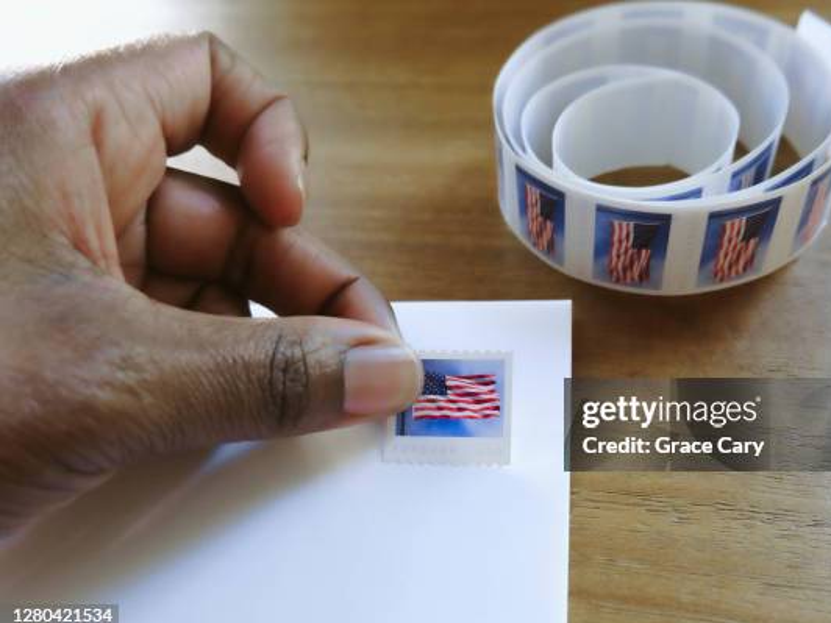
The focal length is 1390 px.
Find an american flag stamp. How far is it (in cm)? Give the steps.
Location: (456, 411)
Edges: (388, 461), (510, 361)
Apparent span = √((510 − 388)² + (461 − 361)²) = 158 px
Actual span ≈ 3.0 cm
Depth = focal length × actual span ÷ apparent span = 1390 × 3.0 ÷ 158 = 26.4 cm
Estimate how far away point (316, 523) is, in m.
0.254
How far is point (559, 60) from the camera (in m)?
0.317
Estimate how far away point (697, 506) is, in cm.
25.2
